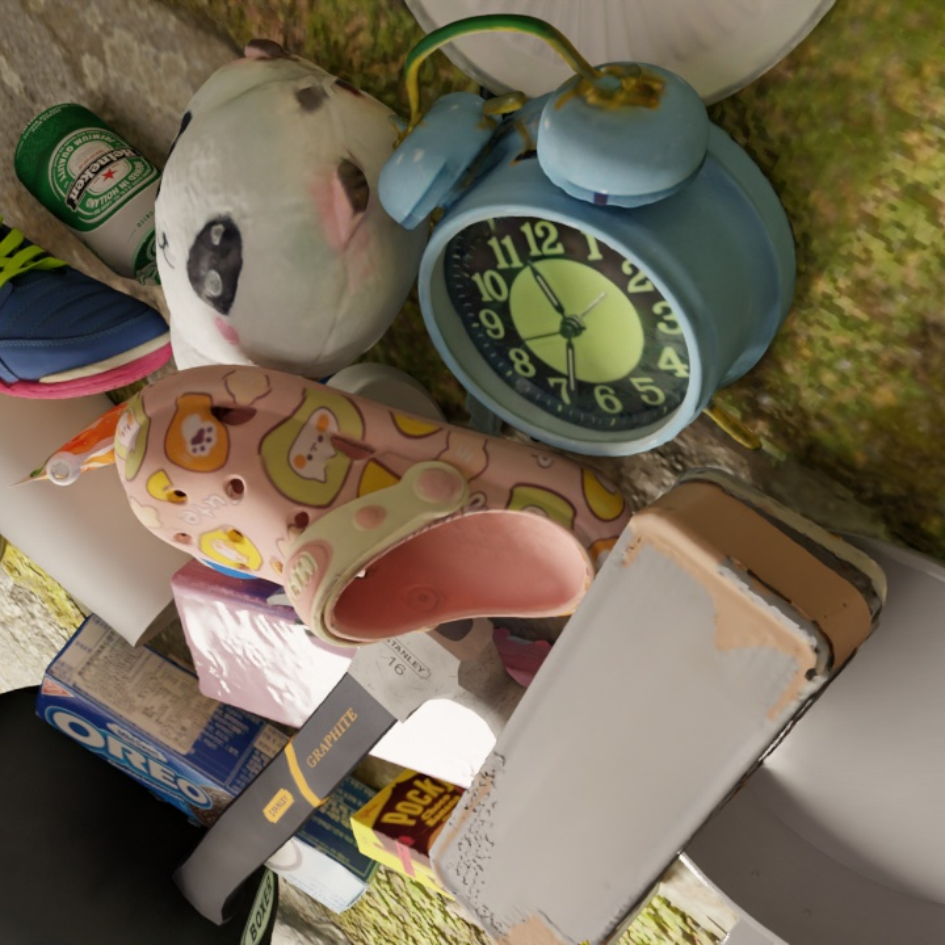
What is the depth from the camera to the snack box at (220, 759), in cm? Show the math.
Edge pixels: (56, 654), (376, 866)
True span across the view ≈ 23.0 cm
Apparent span = √((376 - 56)² + (866 - 654)²) = 384 px
Focal length ≈ 1200 px
Depth = focal length × true span / apparent span = 1200 × 23.0 / 384 = 71.9 cm
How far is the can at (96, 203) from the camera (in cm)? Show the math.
Edge pixels: (15, 148), (158, 282)
True span across the view ≈ 9.8 cm
Apparent span = √((158 - 15)² + (282 - 148)²) = 196 px
Depth = focal length × true span / apparent span = 1200 × 9.8 / 196 = 60.0 cm
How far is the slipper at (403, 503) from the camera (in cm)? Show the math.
Edge pixels: (113, 448), (589, 588)
True span across the view ≈ 18.1 cm
Apparent span = √((589 - 113)² + (588 - 448)²) = 496 px
Depth = focal length × true span / apparent span = 1200 × 18.1 / 496 = 43.8 cm
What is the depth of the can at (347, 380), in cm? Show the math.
Edge pixels: (205, 564), (423, 386)
True span across the view ≈ 13.2 cm
Apparent span = √((423 - 205)² + (564 - 386)²) = 281 px
Depth = focal length × true span / apparent span = 1200 × 13.2 / 281 = 56.4 cm
